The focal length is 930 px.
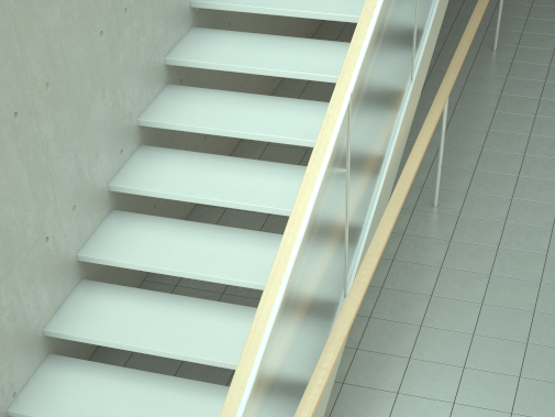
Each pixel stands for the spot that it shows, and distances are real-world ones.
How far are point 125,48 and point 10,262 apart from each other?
1.61 metres

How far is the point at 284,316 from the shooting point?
3.84m

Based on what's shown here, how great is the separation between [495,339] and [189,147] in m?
2.54

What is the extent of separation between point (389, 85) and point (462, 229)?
174cm

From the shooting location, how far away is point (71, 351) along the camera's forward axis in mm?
5418

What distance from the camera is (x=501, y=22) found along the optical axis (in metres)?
9.70

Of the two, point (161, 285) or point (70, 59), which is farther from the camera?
point (161, 285)

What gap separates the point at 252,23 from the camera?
7898 millimetres

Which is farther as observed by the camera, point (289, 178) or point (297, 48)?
point (297, 48)

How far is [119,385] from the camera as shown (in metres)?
4.91

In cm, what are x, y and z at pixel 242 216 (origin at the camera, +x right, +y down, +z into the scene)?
(-25, 6, 695)

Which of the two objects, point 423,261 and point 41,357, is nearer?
point 41,357

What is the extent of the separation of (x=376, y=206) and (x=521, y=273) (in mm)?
1441

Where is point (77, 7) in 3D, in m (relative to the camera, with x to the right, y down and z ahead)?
(-1.00, -0.95, 5.28)

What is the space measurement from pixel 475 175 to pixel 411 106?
1.57 meters

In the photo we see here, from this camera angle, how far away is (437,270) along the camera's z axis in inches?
248

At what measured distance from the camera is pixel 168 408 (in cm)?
474

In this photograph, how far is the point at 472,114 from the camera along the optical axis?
8141 millimetres

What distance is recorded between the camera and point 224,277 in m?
5.16

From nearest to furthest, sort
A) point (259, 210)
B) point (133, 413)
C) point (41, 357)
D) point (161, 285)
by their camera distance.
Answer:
point (133, 413) → point (41, 357) → point (259, 210) → point (161, 285)

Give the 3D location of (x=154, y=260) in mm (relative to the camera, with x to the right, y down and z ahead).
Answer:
(-677, 278, 5329)

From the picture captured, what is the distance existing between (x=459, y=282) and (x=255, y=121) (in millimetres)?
1615

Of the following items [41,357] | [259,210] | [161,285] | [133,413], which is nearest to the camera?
[133,413]
